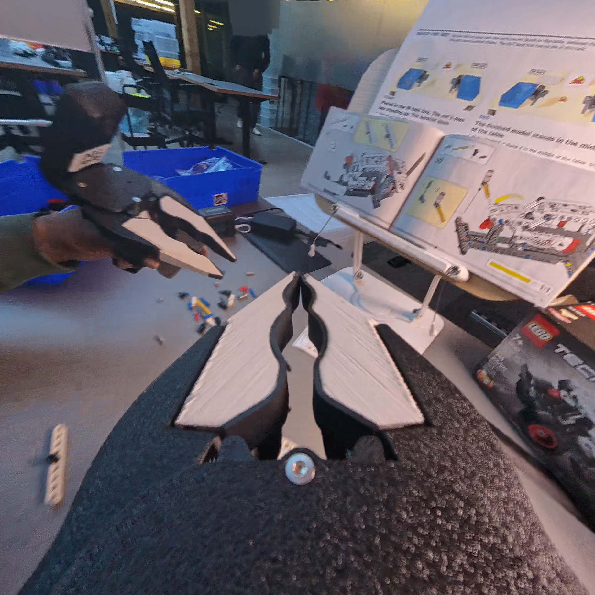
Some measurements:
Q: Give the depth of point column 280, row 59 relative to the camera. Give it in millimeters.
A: 4770 mm from the camera.
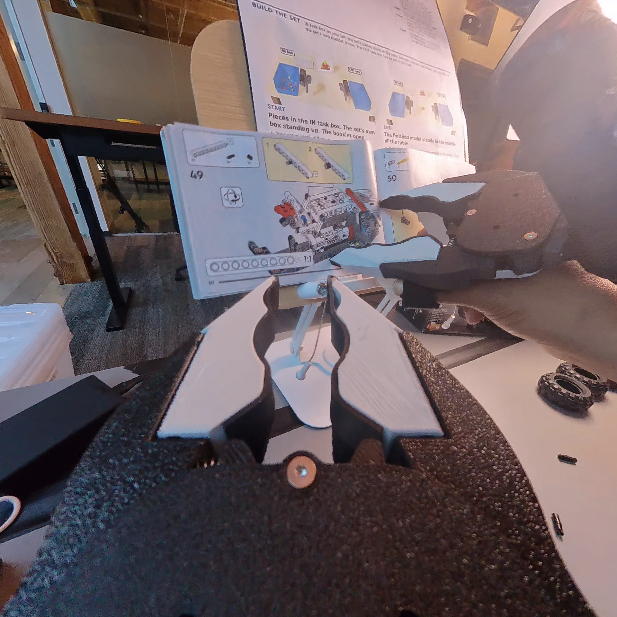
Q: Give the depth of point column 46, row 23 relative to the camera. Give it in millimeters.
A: 2153 mm from the camera.
